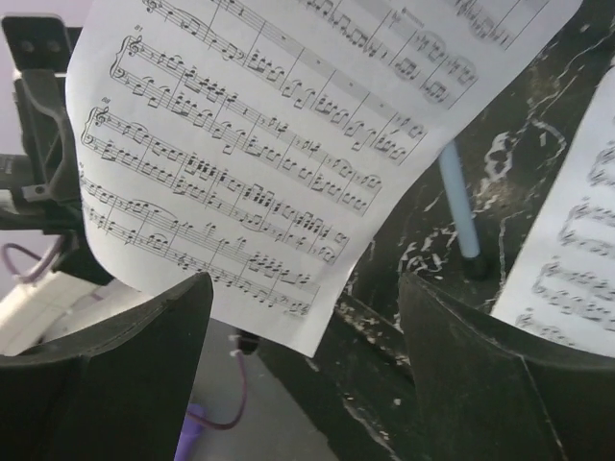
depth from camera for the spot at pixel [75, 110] about 199 mm
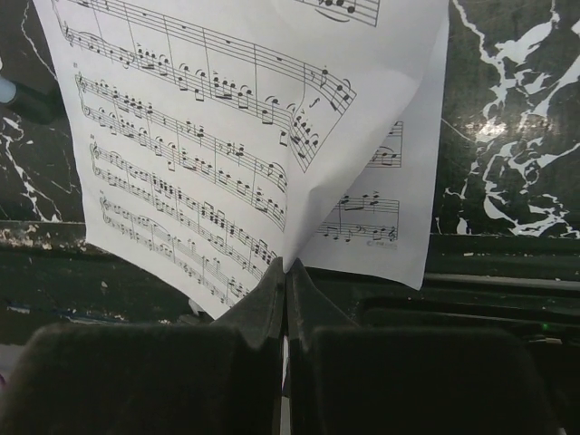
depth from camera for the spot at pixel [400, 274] about 202 mm
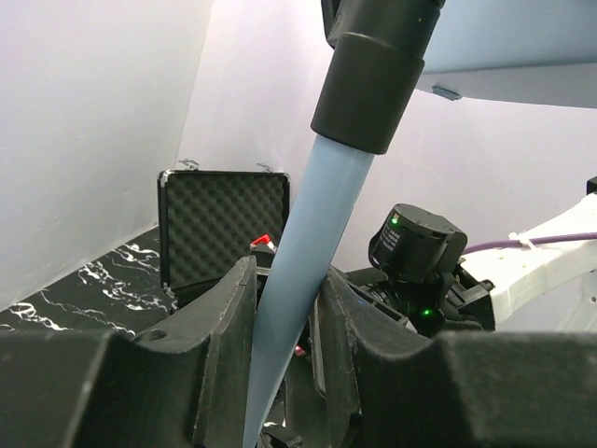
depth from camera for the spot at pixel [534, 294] about 365 mm
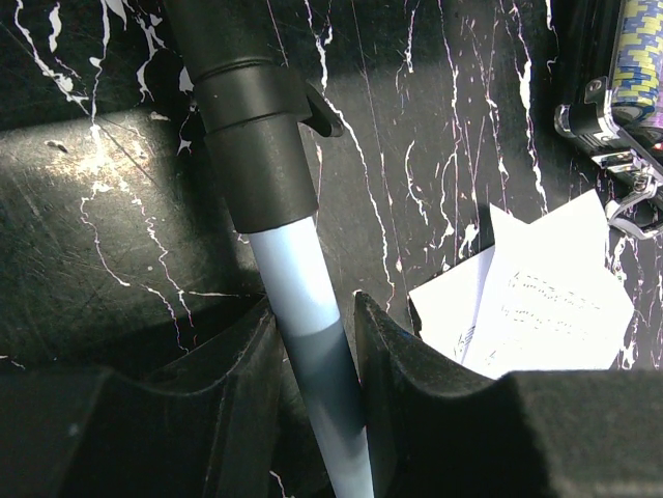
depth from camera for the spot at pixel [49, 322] about 111 mm
